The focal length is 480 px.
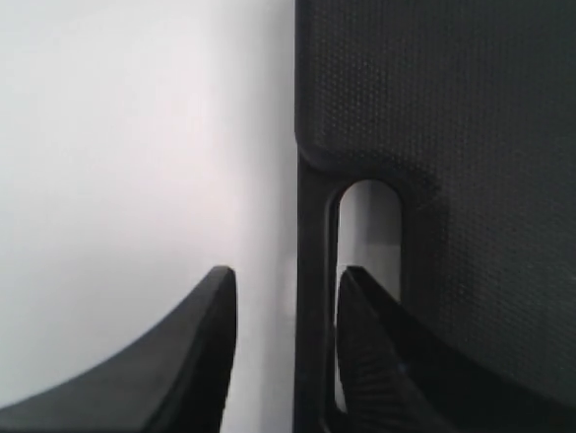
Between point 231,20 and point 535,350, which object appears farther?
point 231,20

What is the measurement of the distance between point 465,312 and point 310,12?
103 millimetres

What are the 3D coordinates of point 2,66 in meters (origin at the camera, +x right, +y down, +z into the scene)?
(-0.137, -0.072, 0.231)

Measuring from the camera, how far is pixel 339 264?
0.202 m

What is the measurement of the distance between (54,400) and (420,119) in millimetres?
121

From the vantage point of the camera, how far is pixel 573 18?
13.4 cm

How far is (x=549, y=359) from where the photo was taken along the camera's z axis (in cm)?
14.5

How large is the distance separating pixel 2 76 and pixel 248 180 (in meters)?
0.133

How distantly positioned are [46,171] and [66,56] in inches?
2.14

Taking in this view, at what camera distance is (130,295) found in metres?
0.226

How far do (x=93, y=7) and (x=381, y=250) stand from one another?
0.553 ft

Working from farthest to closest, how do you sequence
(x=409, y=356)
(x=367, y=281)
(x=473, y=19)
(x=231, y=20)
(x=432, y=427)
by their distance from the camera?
(x=231, y=20), (x=473, y=19), (x=367, y=281), (x=409, y=356), (x=432, y=427)

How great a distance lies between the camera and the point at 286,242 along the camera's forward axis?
210mm

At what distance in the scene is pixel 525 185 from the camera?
14.1 cm

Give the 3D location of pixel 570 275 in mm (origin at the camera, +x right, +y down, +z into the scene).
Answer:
(80, 17, 141)

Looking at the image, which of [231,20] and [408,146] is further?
[231,20]

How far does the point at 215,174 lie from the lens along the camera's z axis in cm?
21.3

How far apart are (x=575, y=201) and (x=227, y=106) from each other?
135mm

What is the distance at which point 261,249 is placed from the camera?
0.212m

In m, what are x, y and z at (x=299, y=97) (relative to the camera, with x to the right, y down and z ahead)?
(0.004, -0.038, 0.155)

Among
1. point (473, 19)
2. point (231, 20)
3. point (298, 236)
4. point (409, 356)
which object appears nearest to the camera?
point (409, 356)

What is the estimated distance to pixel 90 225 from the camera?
227 mm

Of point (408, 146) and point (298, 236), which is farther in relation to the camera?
point (298, 236)
